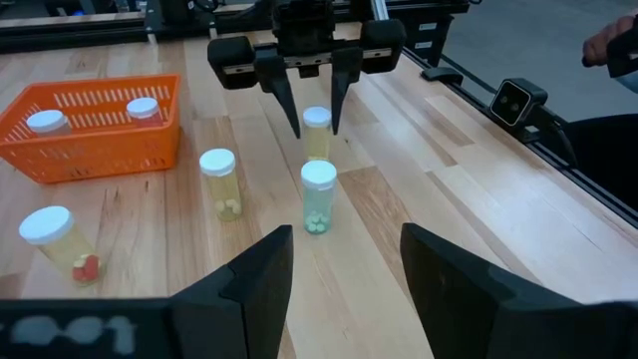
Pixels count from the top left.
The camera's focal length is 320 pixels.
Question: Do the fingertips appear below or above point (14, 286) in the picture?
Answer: above

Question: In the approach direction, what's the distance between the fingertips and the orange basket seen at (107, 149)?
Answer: 185 mm

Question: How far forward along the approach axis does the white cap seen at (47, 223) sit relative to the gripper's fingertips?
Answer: 80 mm

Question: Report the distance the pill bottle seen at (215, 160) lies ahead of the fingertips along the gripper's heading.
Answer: 142 mm

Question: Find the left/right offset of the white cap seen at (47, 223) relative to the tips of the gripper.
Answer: left 181 mm

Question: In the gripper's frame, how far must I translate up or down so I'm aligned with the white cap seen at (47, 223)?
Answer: down 37 mm

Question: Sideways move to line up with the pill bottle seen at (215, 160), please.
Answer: left 92 mm

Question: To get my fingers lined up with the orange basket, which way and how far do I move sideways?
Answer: left 204 mm

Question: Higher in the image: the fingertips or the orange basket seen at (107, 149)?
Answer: the orange basket seen at (107, 149)

